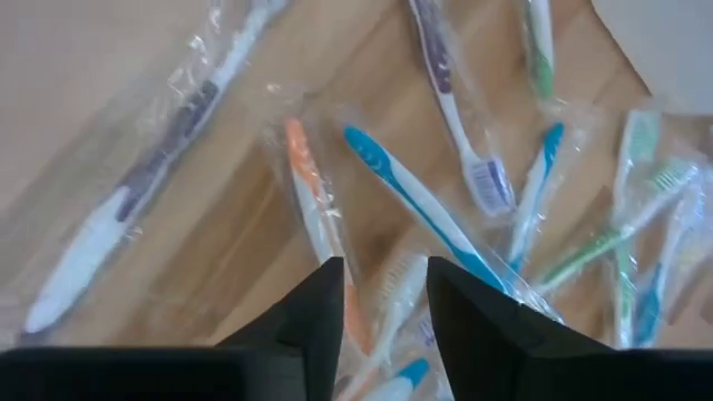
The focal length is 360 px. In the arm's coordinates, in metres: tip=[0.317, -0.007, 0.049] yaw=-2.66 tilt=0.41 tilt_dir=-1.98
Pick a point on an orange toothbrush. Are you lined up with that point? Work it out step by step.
Orange toothbrush: at (318, 206)
Going straight down, the gripper lands at: (339, 234)
Gap right in the picture: about -0.010 m
Gap up in the picture: about 0.014 m
Picture right, in the arm's axes = (cos(yaw), sin(yaw)) = (cos(-2.66), sin(-2.66)) = (-0.886, -0.463)
Picture up, in the arm's axes = (-sin(yaw), cos(yaw)) = (0.463, -0.886)
Move = gap right * picture right + gap up * picture up = -0.010 * (-0.886, -0.463) + 0.014 * (0.463, -0.886) = (0.015, -0.008) m
New position = tip + move = (0.317, -0.007) + (0.015, -0.008) = (0.332, -0.015) m
Length of the move = sqrt(0.015^2 + (-0.008)^2) = 0.017 m
Lined up (within 0.02 m)? 0.017 < 0.02, so yes
